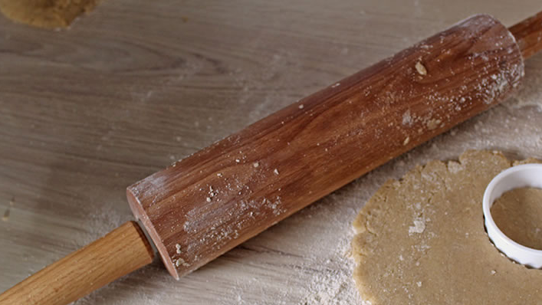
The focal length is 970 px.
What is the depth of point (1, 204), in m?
0.581
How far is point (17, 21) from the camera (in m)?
0.670
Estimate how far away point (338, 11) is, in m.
0.666
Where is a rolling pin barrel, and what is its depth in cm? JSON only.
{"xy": [323, 141], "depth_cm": 53.8}
